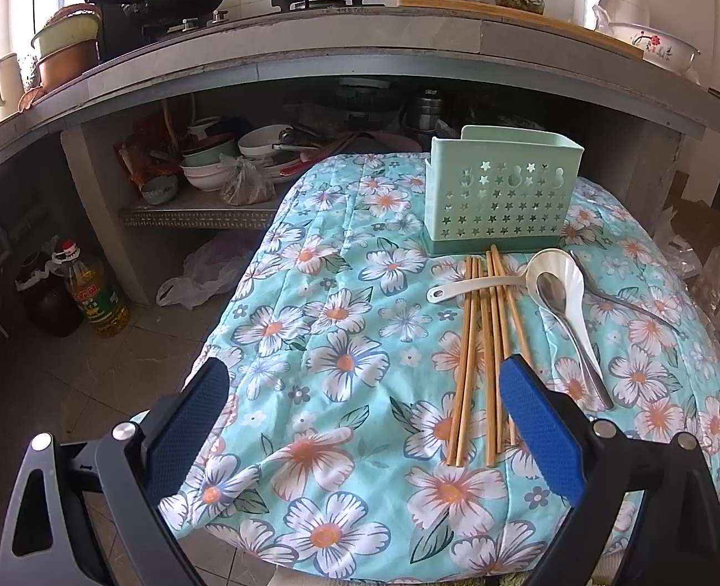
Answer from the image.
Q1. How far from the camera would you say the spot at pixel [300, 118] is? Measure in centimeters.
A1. 87.4

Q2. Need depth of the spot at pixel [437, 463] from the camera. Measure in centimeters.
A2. 22.4

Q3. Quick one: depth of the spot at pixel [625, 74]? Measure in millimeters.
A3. 346

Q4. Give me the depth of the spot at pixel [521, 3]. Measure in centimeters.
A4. 52.3

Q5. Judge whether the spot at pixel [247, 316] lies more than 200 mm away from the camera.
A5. Yes

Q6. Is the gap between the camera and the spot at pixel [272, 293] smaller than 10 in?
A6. No

